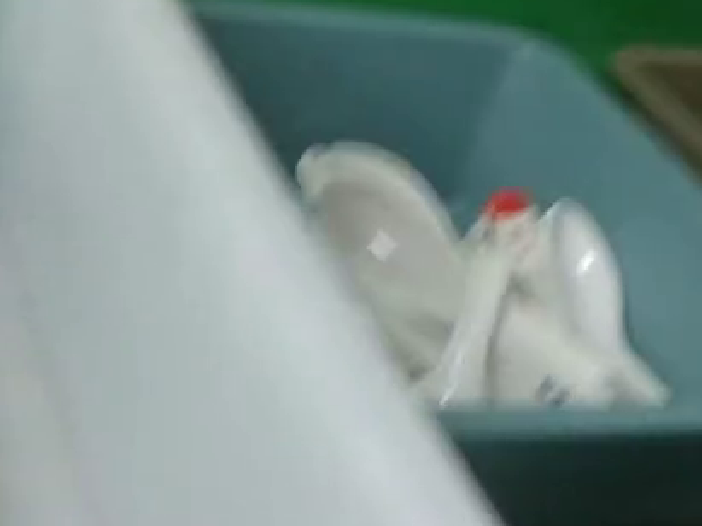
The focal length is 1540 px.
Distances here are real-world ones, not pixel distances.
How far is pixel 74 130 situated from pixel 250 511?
0.200 meters

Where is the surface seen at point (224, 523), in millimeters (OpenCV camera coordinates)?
(-35, 72, 423)

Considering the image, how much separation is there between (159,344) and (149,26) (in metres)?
0.113

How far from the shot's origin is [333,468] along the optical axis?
0.371 meters

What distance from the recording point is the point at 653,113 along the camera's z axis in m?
0.751

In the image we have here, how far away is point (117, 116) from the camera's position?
520 mm

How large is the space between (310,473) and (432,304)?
0.232 meters

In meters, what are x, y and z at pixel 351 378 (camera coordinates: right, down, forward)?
(0.000, 0.028, 0.378)

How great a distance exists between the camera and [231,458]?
0.422 m

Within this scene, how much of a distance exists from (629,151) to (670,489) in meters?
0.200

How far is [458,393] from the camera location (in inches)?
22.09

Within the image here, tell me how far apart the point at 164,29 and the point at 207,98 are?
0.154ft

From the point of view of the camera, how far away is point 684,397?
64.3cm

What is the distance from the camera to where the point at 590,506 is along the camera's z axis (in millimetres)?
545

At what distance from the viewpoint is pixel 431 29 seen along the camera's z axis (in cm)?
73.6

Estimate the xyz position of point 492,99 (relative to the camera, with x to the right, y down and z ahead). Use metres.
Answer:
(0.070, -0.080, 0.763)

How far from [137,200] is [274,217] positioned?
0.082 metres

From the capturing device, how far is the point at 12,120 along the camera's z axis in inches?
24.45
